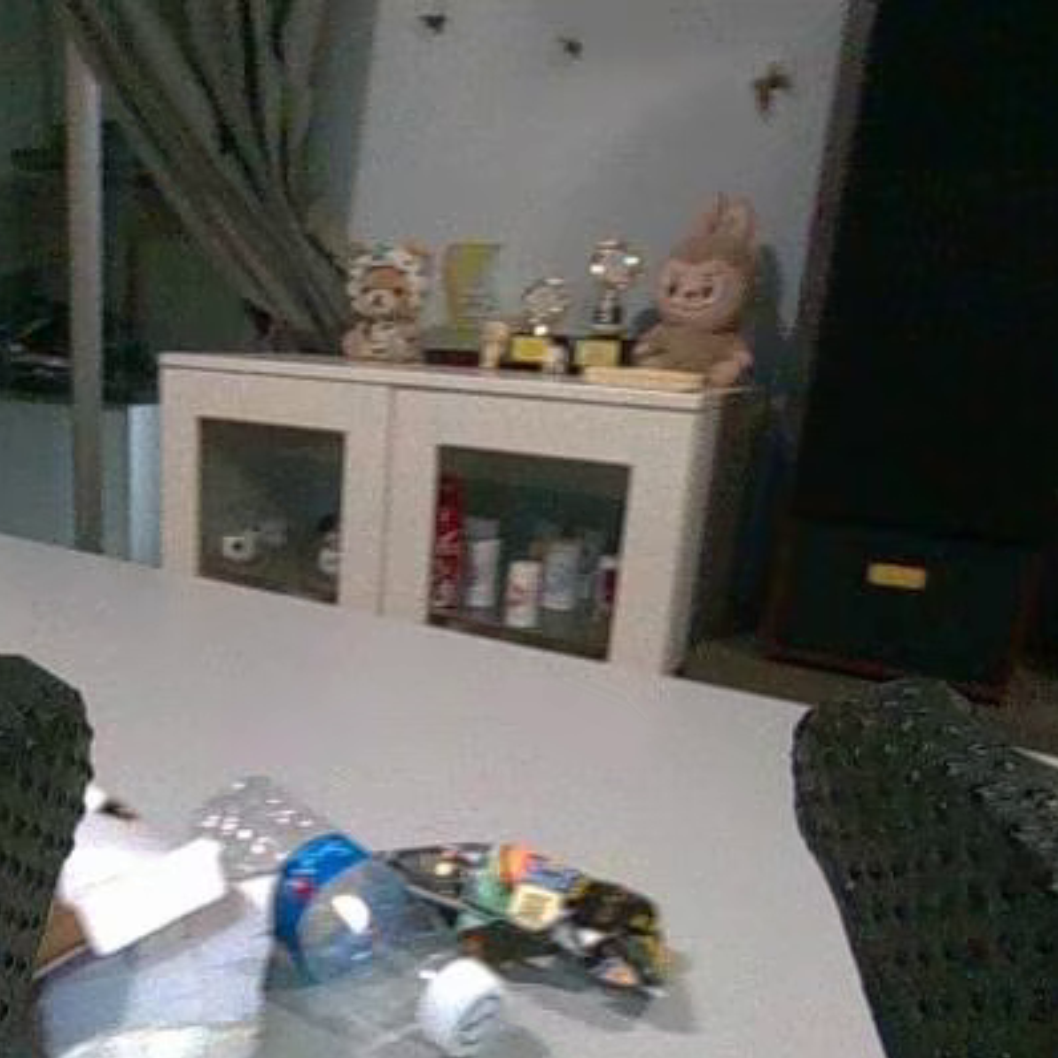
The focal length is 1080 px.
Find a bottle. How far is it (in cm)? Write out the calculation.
Pixel: (357, 937)
Edges: (299, 969), (395, 873)
Apparent size = sqrt((395 - 299)**2 + (969 - 873)**2) = 136 px
Real size ~ 4.7 cm
Depth = focal length * real size / apparent size = 1080 * 4.7 / 136 = 37.3 cm
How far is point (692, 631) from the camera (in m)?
1.201
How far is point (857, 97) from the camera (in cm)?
98.1
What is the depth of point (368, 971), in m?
0.366
